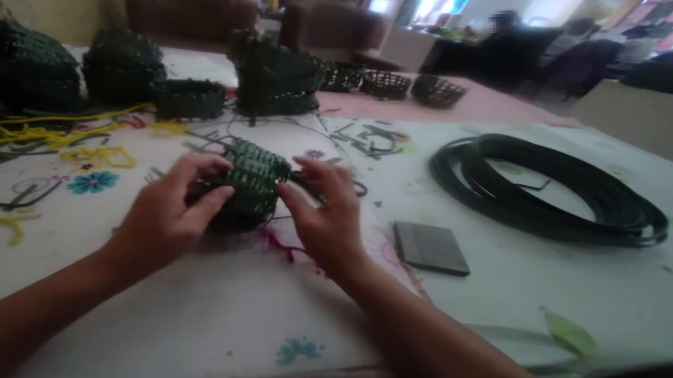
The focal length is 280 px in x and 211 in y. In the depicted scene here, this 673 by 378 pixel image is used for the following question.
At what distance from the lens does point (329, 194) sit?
27.8 cm

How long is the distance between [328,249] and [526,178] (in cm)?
55.0

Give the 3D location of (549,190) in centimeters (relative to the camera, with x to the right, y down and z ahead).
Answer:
(39.5, -0.5, 63.4)

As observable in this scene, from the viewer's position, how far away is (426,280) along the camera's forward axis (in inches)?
15.06

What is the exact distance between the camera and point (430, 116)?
2.775 feet

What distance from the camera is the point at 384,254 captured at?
0.39 m

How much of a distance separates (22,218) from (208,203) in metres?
0.28

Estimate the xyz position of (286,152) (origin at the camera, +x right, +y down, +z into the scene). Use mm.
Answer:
(-98, -93, 528)

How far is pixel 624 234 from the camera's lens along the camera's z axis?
54.9cm

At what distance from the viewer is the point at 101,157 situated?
15.31 inches

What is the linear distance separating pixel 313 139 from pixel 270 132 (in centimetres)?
9.6

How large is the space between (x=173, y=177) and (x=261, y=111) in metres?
0.46

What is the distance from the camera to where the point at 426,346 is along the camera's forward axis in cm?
28.4

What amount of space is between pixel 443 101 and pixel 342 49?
109.4 centimetres

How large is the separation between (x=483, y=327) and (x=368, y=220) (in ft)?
0.57

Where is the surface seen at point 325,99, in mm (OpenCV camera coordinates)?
(-32, -355, 805)

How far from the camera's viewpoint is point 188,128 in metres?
0.51

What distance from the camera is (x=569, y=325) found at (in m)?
0.39
